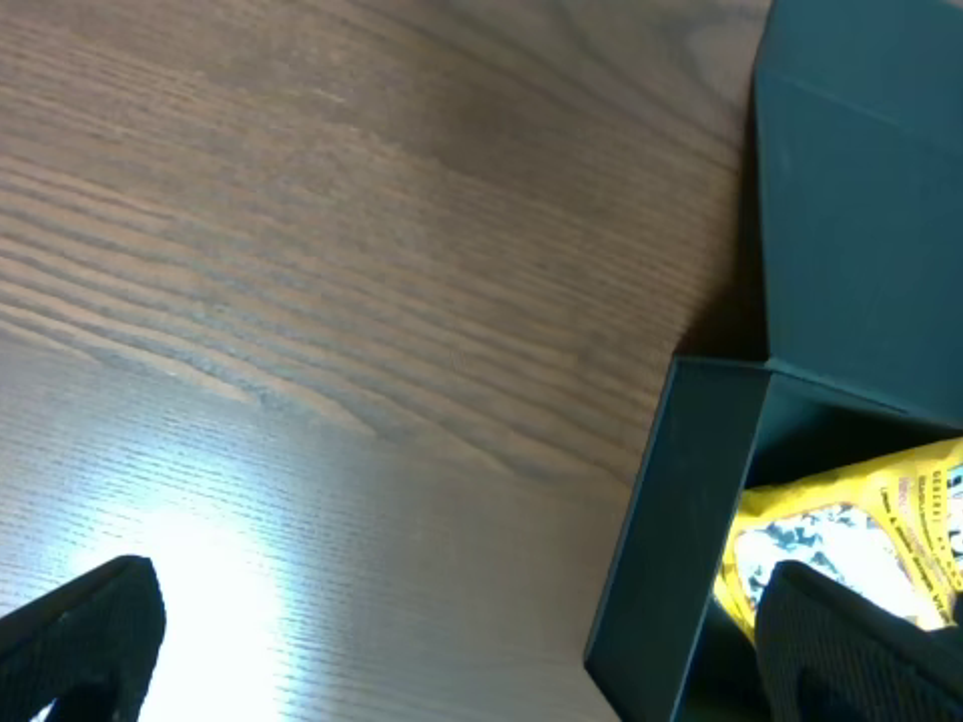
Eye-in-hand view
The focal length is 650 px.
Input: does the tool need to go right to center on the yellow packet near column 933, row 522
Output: Yes
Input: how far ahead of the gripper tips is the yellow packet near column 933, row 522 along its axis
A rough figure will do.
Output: 18 cm
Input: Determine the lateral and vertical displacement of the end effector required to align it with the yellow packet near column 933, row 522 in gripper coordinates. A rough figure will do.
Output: Right by 24 cm, down by 14 cm
